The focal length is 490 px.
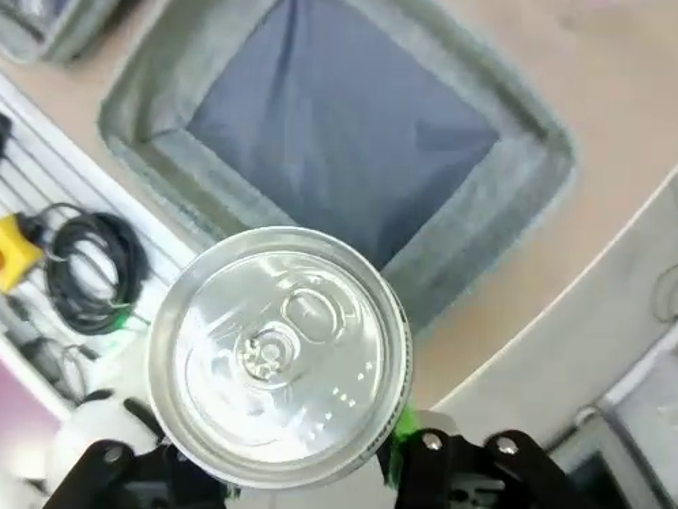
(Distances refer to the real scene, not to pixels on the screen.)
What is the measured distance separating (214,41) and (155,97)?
0.07 meters

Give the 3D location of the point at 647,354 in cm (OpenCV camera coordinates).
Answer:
(101.5, 32.0, 138.1)

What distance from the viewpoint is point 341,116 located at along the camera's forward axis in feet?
1.24

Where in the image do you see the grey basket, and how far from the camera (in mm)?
(535, 157), 357 mm

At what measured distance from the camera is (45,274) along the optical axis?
574 mm

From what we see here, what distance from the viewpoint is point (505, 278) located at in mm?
409

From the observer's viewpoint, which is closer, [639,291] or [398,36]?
[398,36]

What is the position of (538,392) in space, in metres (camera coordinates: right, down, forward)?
(0.645, 0.438, 1.461)

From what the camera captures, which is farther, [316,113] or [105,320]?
[105,320]

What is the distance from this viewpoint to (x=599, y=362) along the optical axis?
142.2cm

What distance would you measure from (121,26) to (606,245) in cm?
46.6

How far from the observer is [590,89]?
360mm

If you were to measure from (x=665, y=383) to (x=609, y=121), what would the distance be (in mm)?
1277

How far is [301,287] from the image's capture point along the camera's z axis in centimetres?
11.1

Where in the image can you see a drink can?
(278, 354)

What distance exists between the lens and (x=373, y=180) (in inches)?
15.35

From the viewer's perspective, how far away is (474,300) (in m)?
0.42

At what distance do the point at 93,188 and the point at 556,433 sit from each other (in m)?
1.57
